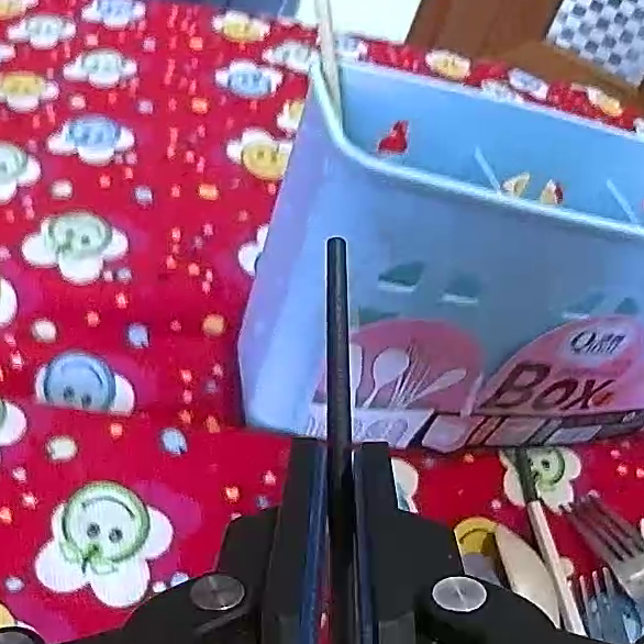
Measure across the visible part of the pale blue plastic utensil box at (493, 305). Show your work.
Physical span ≈ 12.6 cm
Endpoints: (459, 448), (542, 107)
Span in pixels = √((542 − 459)² + (448 − 107)²) = 351 px
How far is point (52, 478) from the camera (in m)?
0.19
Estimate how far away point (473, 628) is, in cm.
6.6
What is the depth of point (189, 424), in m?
0.22
